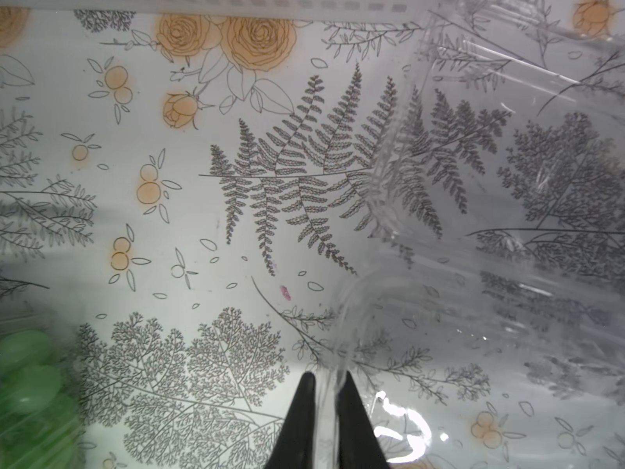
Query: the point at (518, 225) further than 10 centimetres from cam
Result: yes
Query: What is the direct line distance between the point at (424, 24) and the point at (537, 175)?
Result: 9.5 centimetres
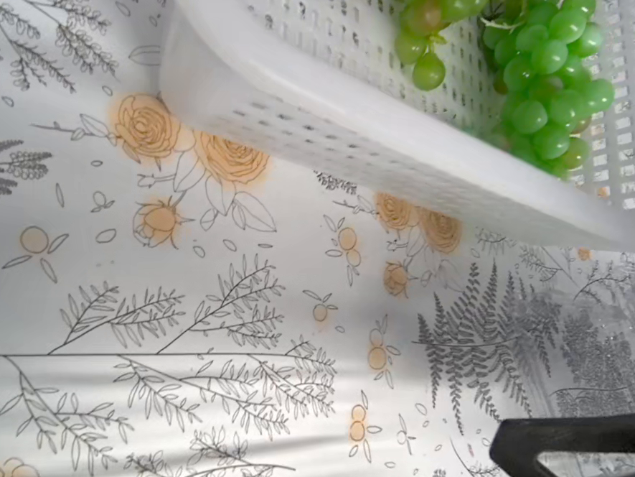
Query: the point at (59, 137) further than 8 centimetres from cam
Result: yes
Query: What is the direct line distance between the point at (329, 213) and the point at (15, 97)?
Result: 15.1 centimetres
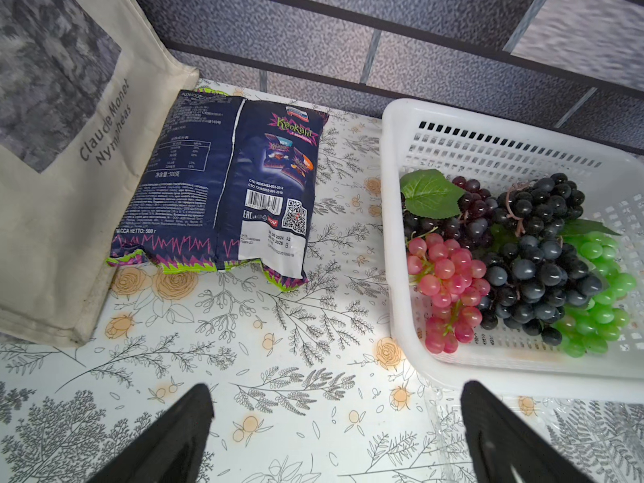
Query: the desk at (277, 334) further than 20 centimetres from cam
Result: yes
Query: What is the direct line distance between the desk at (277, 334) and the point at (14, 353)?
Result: 20.6 centimetres
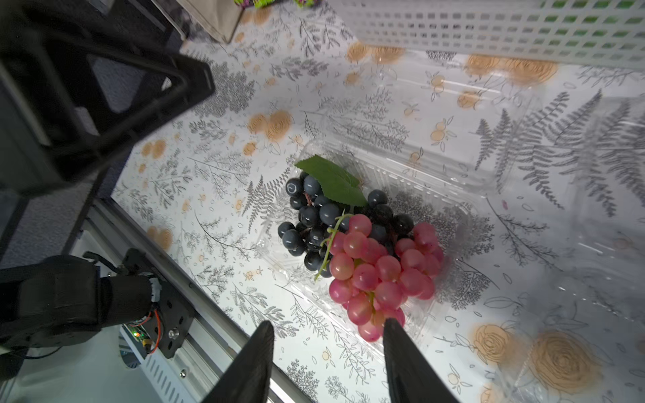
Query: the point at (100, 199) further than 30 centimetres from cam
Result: yes
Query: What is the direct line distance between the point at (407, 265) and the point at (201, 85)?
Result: 17.3 centimetres
